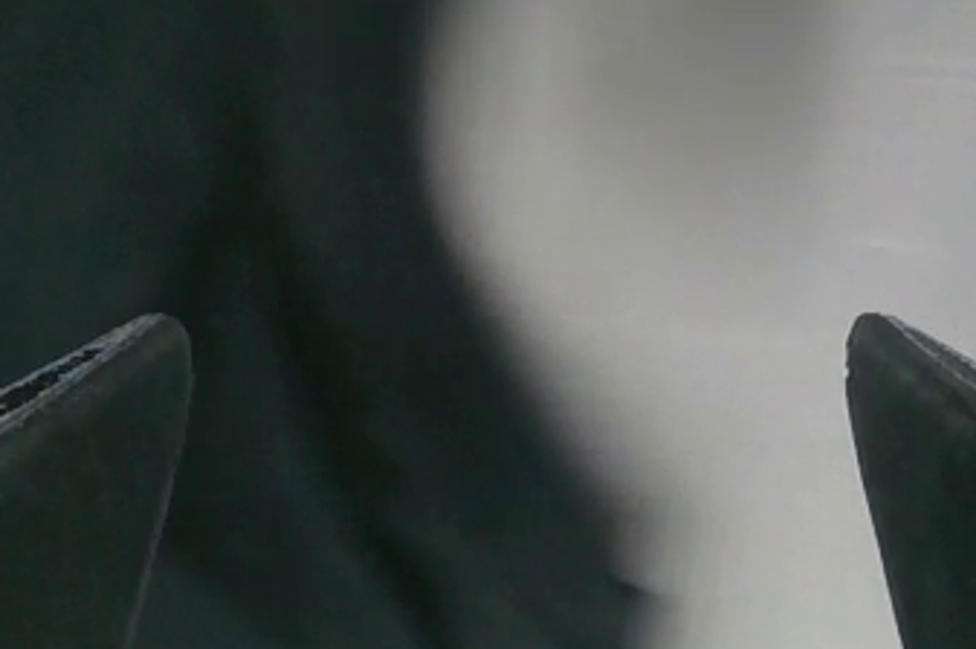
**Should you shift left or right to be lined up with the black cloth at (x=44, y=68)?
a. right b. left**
b.

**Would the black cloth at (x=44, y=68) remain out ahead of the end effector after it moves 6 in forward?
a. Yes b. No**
b.

